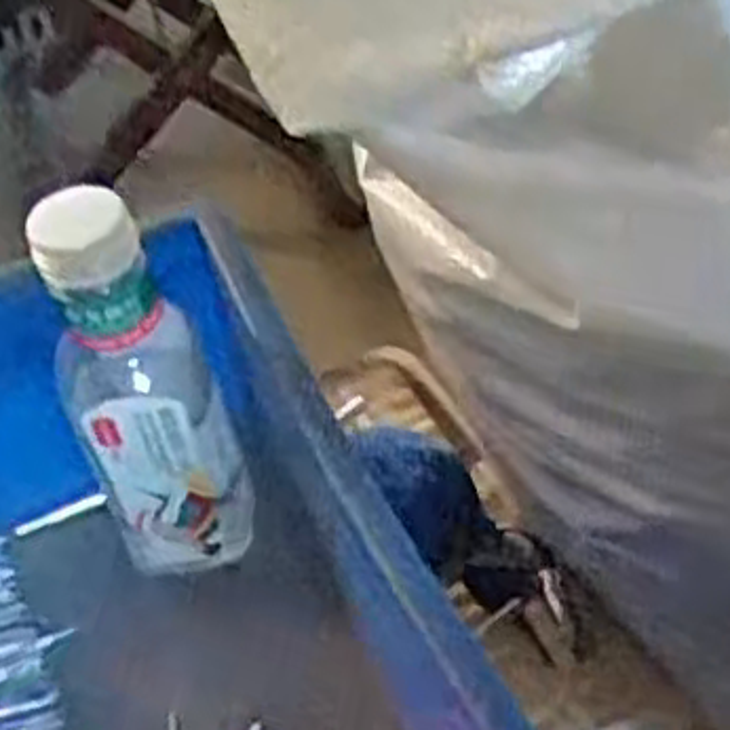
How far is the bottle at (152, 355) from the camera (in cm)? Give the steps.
Opposite edges: (50, 193), (219, 568)
Actual size ≈ 18.3 cm
Apparent size = √((219 - 50)² + (568 - 193)²) = 411 px
Focal length ≈ 1390 px
Distance = focal length × actual size / apparent size = 1390 × 18.3 / 411 = 61.9 cm
